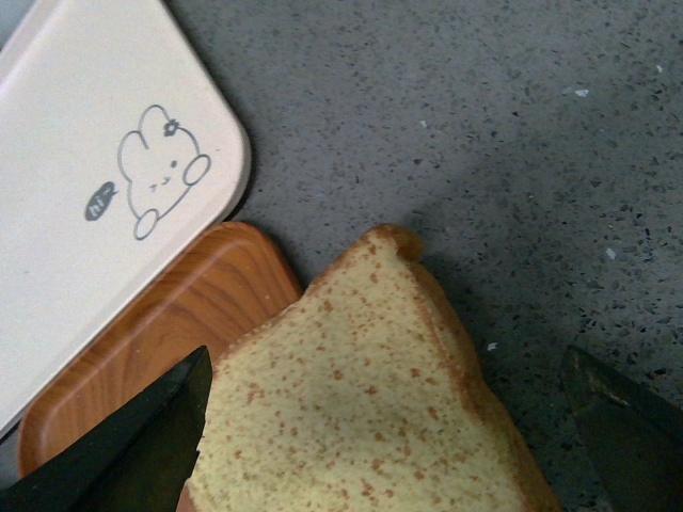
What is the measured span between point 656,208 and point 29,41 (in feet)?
1.39

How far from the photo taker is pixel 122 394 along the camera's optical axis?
237mm

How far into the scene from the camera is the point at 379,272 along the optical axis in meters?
0.13

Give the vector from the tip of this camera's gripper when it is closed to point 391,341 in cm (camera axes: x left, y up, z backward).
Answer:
(-0.7, -0.2, -3.0)

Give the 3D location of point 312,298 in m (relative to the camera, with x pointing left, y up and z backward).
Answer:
(0.011, -0.013, -0.148)

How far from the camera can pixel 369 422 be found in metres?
0.13

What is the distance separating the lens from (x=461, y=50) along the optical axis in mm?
177

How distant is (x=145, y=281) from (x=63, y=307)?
0.10 meters

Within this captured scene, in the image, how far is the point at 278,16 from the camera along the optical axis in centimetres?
22.7

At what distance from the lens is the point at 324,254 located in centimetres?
19.3

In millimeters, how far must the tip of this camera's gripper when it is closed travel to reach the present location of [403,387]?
33

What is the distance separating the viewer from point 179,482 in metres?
0.09

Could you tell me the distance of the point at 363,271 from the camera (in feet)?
0.45

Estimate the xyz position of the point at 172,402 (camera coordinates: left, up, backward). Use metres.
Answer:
(0.032, -0.027, -0.080)

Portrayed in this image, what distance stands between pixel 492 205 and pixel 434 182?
0.083ft

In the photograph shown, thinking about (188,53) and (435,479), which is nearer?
(435,479)

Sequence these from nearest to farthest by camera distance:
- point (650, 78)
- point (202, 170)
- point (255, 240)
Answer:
1. point (650, 78)
2. point (255, 240)
3. point (202, 170)

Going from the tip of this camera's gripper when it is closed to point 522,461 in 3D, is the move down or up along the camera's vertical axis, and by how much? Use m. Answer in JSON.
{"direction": "down", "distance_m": 0.032}

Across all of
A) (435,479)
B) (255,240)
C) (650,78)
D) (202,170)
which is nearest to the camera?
(435,479)

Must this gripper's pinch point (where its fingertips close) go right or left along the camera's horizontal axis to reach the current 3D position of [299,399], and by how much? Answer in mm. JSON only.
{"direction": "left", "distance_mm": 23}

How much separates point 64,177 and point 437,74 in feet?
0.85

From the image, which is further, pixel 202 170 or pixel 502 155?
pixel 202 170

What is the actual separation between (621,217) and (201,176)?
196mm

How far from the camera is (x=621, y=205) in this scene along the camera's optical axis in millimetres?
143

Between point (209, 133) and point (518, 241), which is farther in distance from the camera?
point (209, 133)

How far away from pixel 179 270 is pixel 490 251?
15.2cm

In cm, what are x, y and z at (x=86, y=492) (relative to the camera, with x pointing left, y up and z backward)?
(3.6, -3.3, -6.0)
